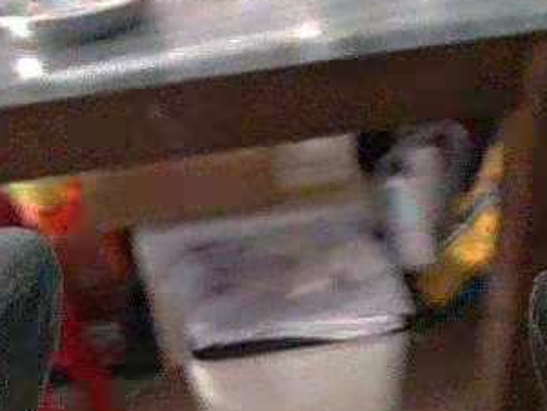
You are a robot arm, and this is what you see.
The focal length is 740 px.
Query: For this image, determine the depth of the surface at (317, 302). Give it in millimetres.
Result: Somewhere near 1015 mm.
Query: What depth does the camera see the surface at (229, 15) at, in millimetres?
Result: 642 mm from the camera.
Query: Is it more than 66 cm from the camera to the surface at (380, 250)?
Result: Yes.
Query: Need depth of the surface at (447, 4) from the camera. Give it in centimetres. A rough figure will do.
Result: Around 61 cm.
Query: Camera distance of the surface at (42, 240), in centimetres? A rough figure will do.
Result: About 10 cm.
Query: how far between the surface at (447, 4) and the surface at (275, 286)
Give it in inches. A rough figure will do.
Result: ~21 in
